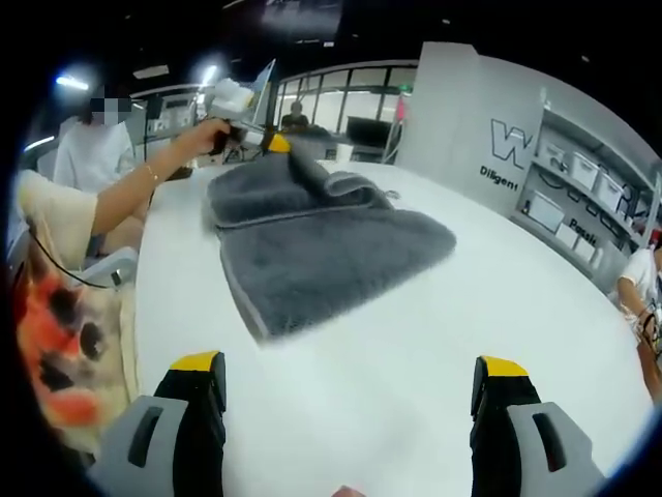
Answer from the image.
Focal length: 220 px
(1) how far between the spot at pixel 404,109 and the spot at pixel 388,281
I need it in centimetres.
Solution: About 290cm.
(2) Camera-to-spot at pixel 393,140 range, in centimetres?
Solution: 251cm.
(3) Check whether the distance from the camera to the spot at pixel 423,246 is below 42cm.
Solution: Yes.
(4) Check whether the distance from the camera to the spot at pixel 388,281 is below 11cm.
Solution: No.
(5) How far off is the spot at pixel 404,109 from whoever took this picture, in centimetres?
Solution: It's 226cm away.
(6) Looking at this photo, is the spot at pixel 503,119 or the spot at pixel 427,125 farther from where the picture was taken?
Solution: My answer is the spot at pixel 427,125.
(7) From the camera, how far is the spot at pixel 459,166, in centimetres?
Solution: The spot at pixel 459,166 sits about 223cm away.
(8) Give an estimate of the distance between the spot at pixel 393,140 and the spot at pixel 427,125. I need it in centimetres.
Solution: Approximately 50cm.
